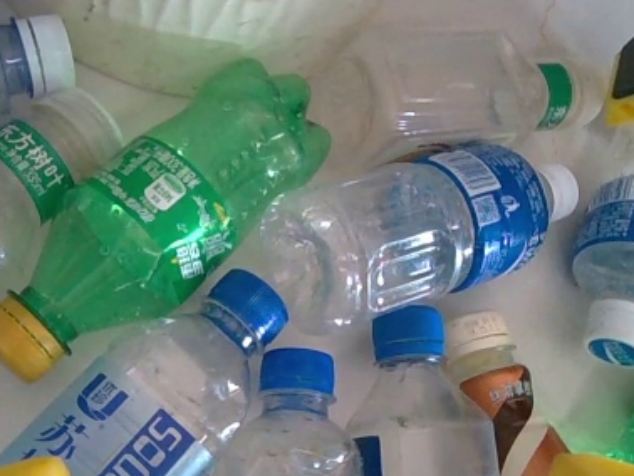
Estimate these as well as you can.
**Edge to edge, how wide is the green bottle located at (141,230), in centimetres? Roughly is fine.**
Around 5 centimetres

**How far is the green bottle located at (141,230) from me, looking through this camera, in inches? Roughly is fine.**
Around 9 inches

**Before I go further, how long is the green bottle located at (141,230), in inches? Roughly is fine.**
Around 6 inches

